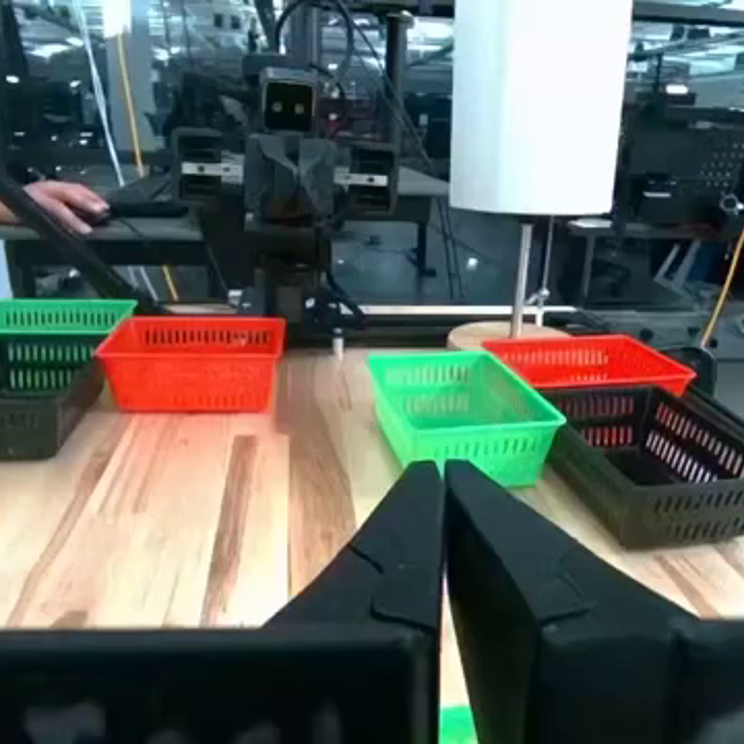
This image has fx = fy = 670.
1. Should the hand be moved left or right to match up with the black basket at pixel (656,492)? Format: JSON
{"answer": "right"}
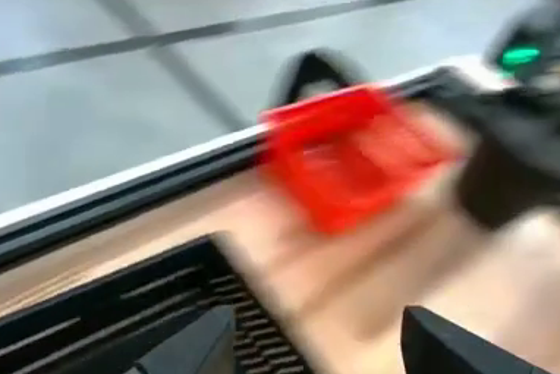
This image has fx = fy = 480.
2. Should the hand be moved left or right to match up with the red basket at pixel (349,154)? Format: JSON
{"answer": "right"}
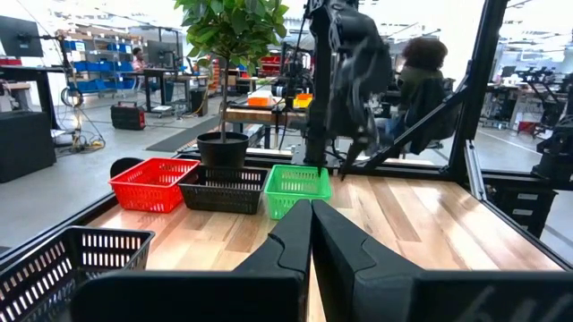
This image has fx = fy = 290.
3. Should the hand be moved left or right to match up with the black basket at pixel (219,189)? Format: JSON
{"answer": "left"}
